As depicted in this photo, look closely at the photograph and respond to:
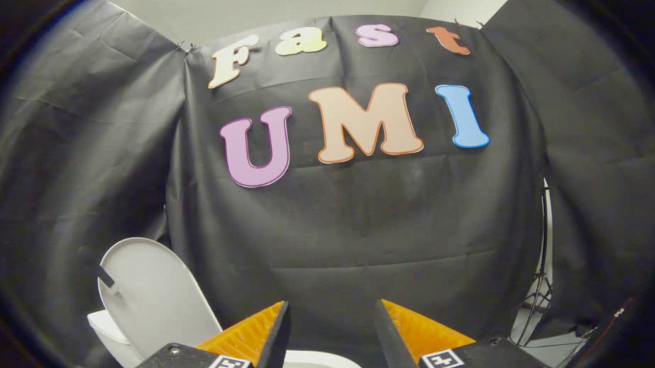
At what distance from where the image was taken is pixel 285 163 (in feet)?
2.460

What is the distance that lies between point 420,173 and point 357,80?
0.467m

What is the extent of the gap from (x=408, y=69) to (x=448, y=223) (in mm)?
695

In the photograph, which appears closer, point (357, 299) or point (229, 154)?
point (357, 299)

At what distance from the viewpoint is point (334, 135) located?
2.433 ft

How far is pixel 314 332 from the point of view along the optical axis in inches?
24.08

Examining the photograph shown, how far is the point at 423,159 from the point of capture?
0.686 metres

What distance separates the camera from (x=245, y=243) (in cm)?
71.5

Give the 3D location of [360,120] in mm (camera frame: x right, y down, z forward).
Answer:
(110, -247, 740)

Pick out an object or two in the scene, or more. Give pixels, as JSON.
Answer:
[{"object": "toilet lid", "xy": [154, 296]}, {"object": "stand", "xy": [542, 296]}, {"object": "tank", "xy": [110, 341]}]

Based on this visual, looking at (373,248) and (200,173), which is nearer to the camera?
(373,248)

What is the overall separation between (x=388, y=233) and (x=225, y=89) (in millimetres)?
940

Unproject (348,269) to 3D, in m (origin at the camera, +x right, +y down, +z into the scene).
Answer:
(0.064, 0.299, 0.647)

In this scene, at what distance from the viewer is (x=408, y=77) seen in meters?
0.763

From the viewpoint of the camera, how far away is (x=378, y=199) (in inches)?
26.77

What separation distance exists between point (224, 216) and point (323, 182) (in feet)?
1.253

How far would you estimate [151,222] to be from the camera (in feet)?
2.139

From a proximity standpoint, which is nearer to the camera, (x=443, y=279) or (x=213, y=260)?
(x=443, y=279)
